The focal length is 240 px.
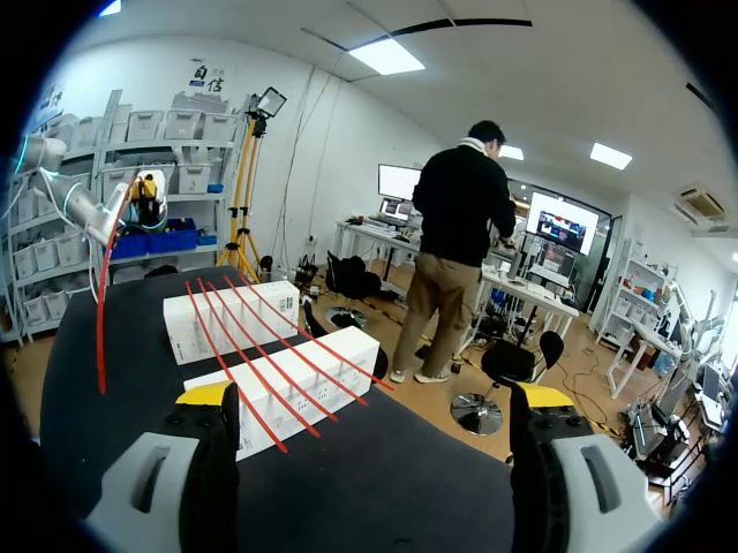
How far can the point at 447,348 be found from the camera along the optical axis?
1361 millimetres

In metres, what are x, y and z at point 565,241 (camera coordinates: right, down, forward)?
(1.502, -0.323, 1.466)

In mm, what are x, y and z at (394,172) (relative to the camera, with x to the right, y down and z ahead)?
(209, -1169, 2394)

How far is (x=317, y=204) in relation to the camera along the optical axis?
115.04 inches

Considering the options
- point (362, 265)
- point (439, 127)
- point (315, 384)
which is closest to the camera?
point (315, 384)

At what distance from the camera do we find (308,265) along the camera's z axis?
301.3 cm

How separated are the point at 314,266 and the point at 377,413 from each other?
2807mm

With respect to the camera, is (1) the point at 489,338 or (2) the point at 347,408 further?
(1) the point at 489,338

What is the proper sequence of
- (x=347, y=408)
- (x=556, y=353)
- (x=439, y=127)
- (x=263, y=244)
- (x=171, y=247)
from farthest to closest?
(x=439, y=127)
(x=263, y=244)
(x=171, y=247)
(x=556, y=353)
(x=347, y=408)

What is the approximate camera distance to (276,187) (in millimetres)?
2384

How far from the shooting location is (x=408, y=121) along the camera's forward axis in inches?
139.68

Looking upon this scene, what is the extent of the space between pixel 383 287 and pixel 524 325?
1.745 m

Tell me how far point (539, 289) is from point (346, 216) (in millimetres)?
2681

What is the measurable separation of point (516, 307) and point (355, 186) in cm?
267.1

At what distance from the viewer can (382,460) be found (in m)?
0.270

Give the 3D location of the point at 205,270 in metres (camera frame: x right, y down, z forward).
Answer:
(-0.604, -0.043, 0.715)

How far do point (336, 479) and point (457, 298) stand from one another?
1.099 meters

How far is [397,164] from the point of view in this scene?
12.390ft

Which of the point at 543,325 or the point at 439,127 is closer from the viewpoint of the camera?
the point at 543,325

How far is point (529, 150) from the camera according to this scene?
3.037 metres

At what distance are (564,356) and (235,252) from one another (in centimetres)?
359.6

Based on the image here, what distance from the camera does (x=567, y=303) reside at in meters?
1.319

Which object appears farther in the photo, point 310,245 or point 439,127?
point 439,127
